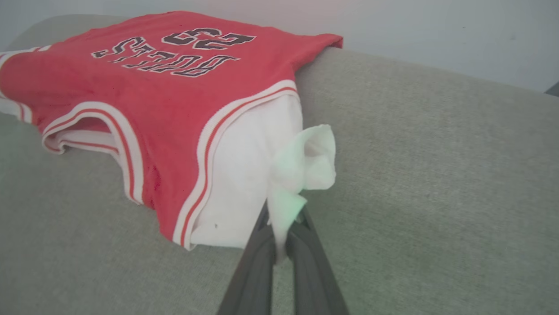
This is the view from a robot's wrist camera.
**Question:** How far is the spot at pixel column 525, row 251 to the pale wall located at column 441, row 30, in inches?
**Answer:** around 13.2 inches

**Question:** How far back is the spot at pixel column 503, row 59 relative to the spot at pixel column 502, row 241, as seen by the camera, in inches?
**Answer:** around 7.3 inches

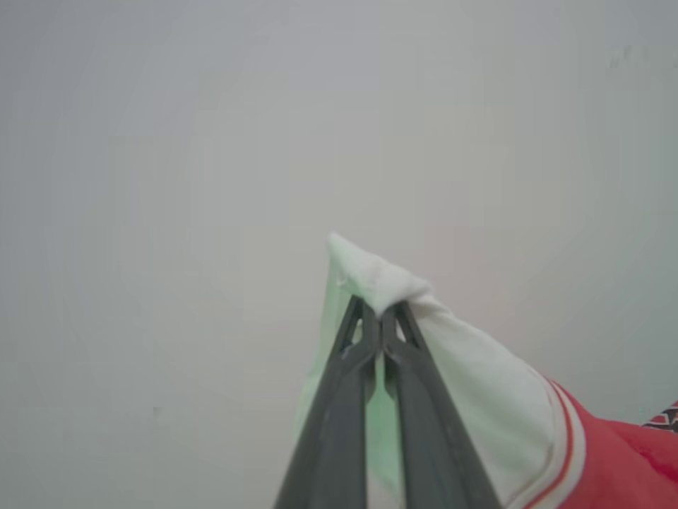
**Question:** How far is the spot at pixel column 393, row 63 to the spot at pixel column 178, row 145, in inches?
**Answer:** around 8.4 inches

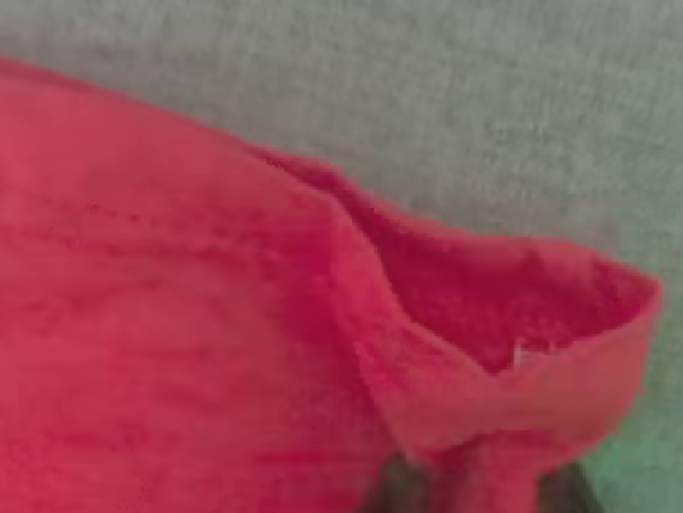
**Question:** How far is the spot at pixel column 579, row 63 to the spot at pixel column 297, row 39, in inches?
**Answer:** around 1.9 inches

